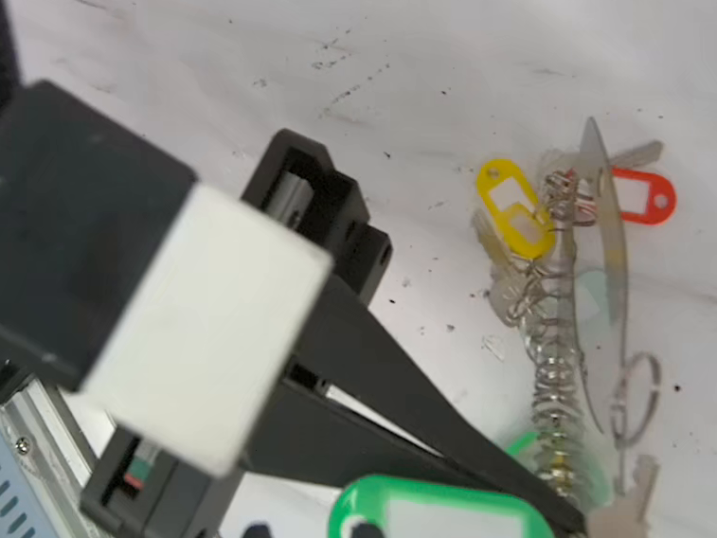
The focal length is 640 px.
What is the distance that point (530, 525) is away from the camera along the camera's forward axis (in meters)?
0.145

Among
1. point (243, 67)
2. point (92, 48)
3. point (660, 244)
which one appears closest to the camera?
point (660, 244)

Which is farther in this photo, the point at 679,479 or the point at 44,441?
the point at 44,441

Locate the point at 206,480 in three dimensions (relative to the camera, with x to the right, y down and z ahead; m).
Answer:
(-0.034, 0.043, 0.142)

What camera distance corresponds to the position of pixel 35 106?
0.074m

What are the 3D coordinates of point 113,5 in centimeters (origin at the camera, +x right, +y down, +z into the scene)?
(-15.4, -15.4, 37.1)

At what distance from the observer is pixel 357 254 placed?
0.668ft

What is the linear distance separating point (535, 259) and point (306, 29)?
0.167 meters

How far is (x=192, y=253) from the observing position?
0.254 feet

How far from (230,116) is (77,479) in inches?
8.77

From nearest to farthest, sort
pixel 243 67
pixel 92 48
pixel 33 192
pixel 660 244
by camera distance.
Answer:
pixel 33 192 < pixel 660 244 < pixel 243 67 < pixel 92 48

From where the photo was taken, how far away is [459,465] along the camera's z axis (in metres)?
0.153

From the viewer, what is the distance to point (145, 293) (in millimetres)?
76

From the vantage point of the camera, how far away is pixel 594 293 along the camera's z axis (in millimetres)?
309

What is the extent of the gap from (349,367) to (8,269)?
0.292 ft

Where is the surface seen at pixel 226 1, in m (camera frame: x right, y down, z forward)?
(-0.078, -0.147, 0.353)

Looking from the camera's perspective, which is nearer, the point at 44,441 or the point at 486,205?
the point at 486,205

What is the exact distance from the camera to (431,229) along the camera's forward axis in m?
0.328

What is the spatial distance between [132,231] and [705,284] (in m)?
0.288

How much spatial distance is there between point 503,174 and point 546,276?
50mm

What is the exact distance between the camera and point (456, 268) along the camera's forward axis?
1.068 ft
